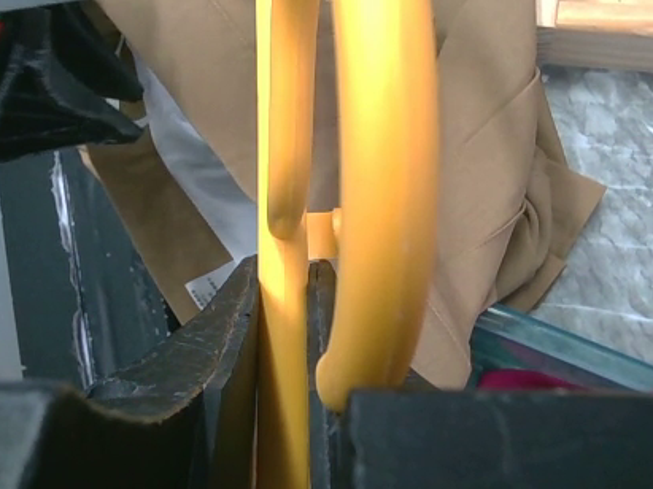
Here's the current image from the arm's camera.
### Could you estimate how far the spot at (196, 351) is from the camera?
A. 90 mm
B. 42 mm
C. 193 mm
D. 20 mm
A

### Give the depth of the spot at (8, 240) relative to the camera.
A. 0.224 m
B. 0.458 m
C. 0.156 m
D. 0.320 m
B

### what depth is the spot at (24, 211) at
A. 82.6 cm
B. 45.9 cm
B

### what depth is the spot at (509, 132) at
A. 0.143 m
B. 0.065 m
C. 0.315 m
C

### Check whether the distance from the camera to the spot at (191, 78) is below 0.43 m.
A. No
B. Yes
B

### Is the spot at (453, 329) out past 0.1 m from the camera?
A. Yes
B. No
A

